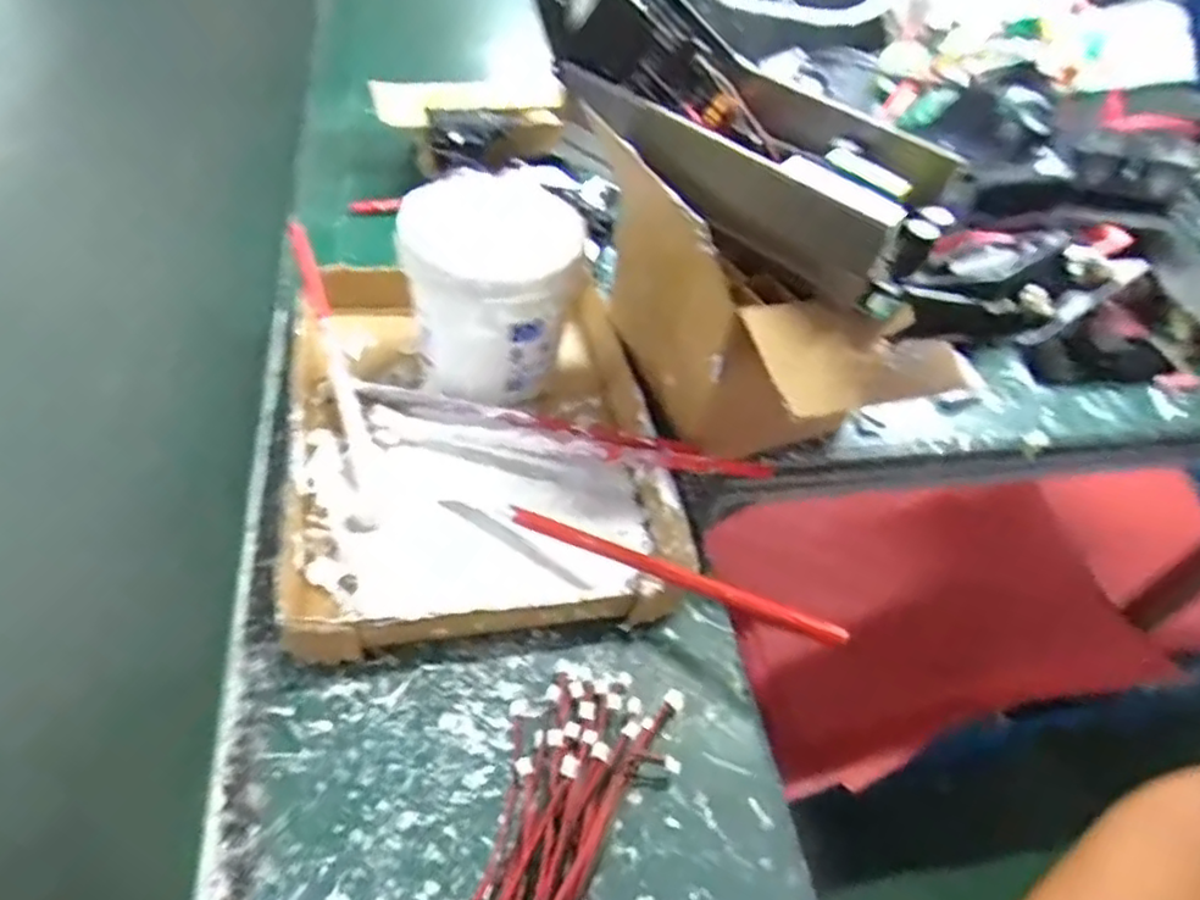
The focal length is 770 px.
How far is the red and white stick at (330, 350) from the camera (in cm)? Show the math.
Edge pixels: (297, 222), (368, 484)
Actual size ~ 19.6 cm
Size in the image = sqrt((368 - 297)**2 + (484 - 222)**2) = 271 px
Distance = focal length * actual size / size in the image = 770 * 19.6 / 271 = 55.7 cm
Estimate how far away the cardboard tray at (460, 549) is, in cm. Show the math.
Edge pixels: (275, 557), (698, 555)
Actual size ~ 29.6 cm
Size in the image = sqrt((698 - 275)**2 + (557 - 555)**2) = 423 px
Distance = focal length * actual size / size in the image = 770 * 29.6 / 423 = 53.9 cm
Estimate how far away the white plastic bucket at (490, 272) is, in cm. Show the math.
Edge pixels: (502, 170), (502, 406)
Actual size ~ 16.8 cm
Size in the image = 406 - 170 = 236 px
Distance = focal length * actual size / size in the image = 770 * 16.8 / 236 = 54.8 cm
